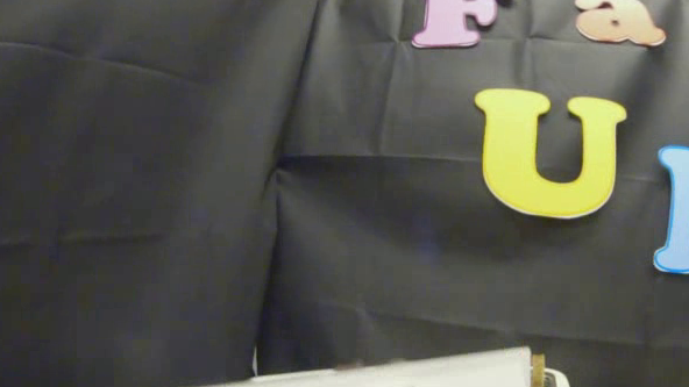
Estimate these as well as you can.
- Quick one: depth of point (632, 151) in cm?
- ~65.3 cm
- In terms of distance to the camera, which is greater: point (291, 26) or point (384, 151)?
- point (291, 26)
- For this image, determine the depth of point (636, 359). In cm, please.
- ~54.3 cm
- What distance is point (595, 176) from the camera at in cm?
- ~67.8 cm
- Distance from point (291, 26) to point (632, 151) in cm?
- ~106.2 cm
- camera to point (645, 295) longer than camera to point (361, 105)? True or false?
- false
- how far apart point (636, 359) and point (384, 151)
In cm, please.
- ~81.8 cm
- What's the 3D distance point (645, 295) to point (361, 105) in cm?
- ~87.2 cm
